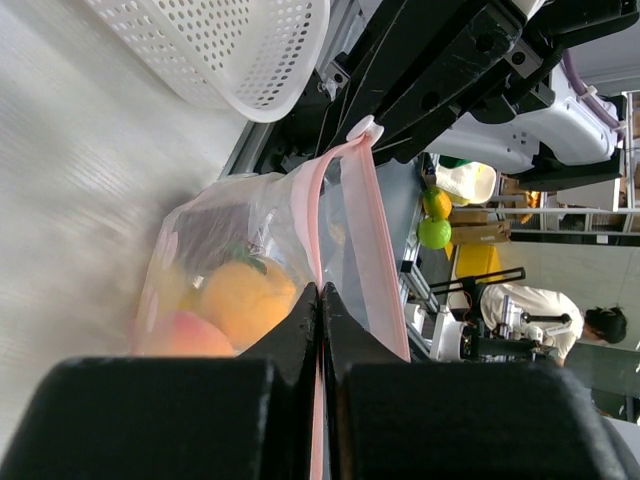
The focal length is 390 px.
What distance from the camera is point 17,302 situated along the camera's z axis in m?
0.269

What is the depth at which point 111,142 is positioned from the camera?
1.064 ft

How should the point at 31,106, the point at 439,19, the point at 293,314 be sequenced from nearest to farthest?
the point at 293,314
the point at 439,19
the point at 31,106

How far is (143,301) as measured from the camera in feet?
1.120

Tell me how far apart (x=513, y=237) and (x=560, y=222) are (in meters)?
0.436

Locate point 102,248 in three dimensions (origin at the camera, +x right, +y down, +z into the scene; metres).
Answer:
(-0.181, 0.011, 0.320)

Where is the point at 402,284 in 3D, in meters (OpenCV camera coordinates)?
(0.183, 0.112, 0.894)

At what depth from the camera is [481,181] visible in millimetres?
1793

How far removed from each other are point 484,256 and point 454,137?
3.711 metres

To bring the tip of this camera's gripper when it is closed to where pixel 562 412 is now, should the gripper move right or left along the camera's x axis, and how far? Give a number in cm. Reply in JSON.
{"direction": "right", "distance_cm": 2.1}

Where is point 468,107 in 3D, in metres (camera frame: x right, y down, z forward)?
(0.080, -0.069, 0.213)

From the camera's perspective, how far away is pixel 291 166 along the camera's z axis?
51.7 centimetres

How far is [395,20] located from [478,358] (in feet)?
3.369

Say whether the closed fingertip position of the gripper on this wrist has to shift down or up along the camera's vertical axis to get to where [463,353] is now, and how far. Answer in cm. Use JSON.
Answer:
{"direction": "down", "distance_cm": 29.5}

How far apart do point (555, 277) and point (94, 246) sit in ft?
13.780

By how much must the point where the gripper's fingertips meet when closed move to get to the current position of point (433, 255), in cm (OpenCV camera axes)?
(104.9, 17.2, 353.1)

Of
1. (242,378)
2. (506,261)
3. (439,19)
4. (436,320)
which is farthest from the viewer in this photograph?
(506,261)

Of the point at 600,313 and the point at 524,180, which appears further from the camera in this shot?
the point at 600,313

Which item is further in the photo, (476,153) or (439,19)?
(476,153)

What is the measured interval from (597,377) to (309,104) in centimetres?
423.5

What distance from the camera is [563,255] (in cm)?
370.0

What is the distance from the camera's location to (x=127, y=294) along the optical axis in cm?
33.9

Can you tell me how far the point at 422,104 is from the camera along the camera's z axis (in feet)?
0.599

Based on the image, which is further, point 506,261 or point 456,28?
point 506,261

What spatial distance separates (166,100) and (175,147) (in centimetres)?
4.3

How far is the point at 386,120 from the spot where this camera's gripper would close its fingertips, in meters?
0.087

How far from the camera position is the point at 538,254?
3.816m
